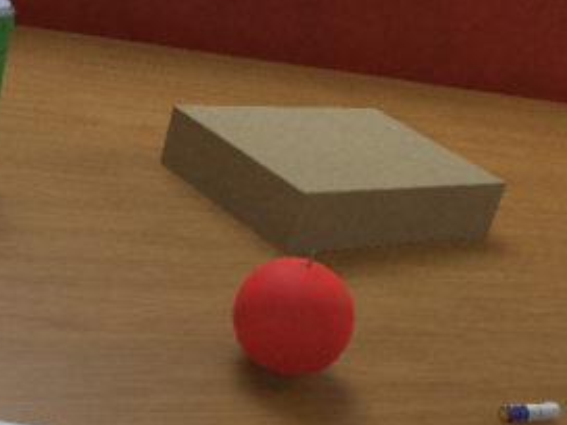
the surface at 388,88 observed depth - 146.5cm
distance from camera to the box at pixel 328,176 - 92.5cm
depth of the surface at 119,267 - 79.8cm
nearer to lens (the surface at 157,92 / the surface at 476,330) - the surface at 476,330
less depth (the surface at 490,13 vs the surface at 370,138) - the surface at 370,138
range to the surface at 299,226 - 88.8cm
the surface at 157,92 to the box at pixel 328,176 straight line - 32.2cm
